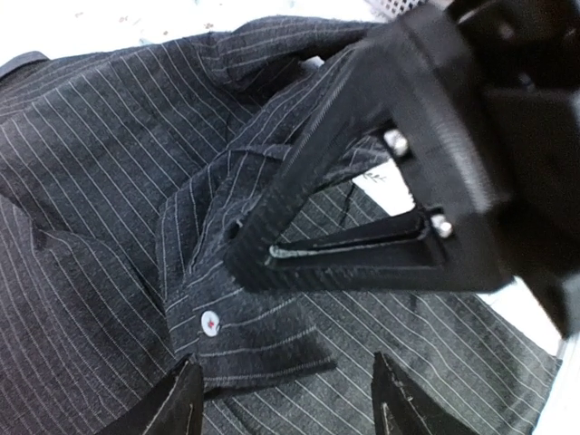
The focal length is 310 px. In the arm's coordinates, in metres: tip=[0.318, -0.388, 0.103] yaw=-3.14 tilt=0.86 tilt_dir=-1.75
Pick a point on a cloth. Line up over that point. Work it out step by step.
Cloth: at (138, 151)
Going straight down, the gripper lands at: (257, 354)
Gap right in the image: about -0.095 m
Gap up in the image: about 0.135 m
Image right, in the arm's axes = (cos(yaw), sin(yaw)) = (cos(-3.14), sin(-3.14)) = (-1.000, -0.002)
Image up, in the arm's axes = (-sin(yaw), cos(yaw)) = (0.002, -1.000)
Move = gap right * image right + gap up * image up = -0.095 * (-1.000, -0.002) + 0.135 * (0.002, -1.000) = (0.095, -0.135) m
Goal = tip + move = (0.318, -0.388) + (0.095, -0.135) = (0.413, -0.523) m
Distance to move = sqrt(0.095^2 + (-0.135)^2) = 0.165 m
Lined up to begin with (within 0.02 m)? 0.165 >= 0.02, so no
